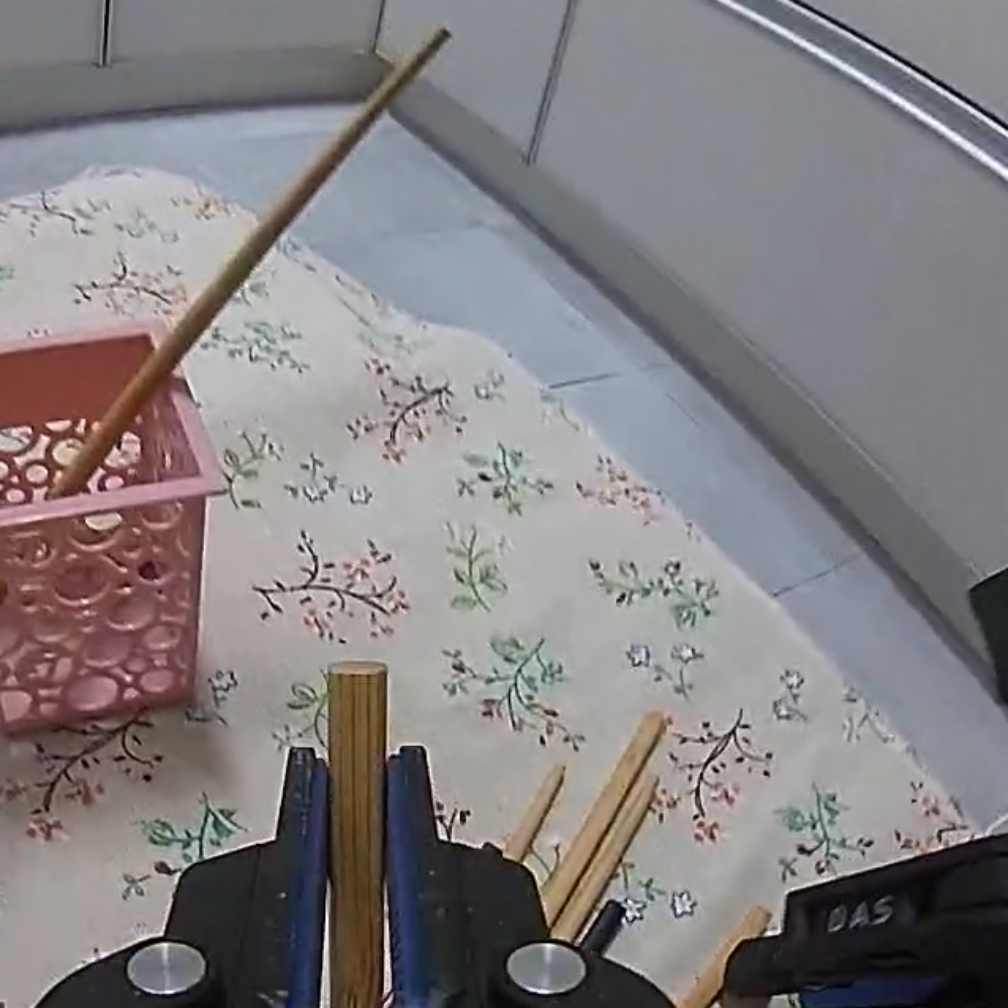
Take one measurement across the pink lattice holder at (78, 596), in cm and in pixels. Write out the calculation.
True span ≈ 12.1 cm
Edge pixels: (54, 339), (113, 717)
Span in pixels = √((113 − 54)² + (717 − 339)²) = 383 px
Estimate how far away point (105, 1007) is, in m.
0.073
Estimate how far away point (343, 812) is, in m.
0.114
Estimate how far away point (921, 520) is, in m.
0.761
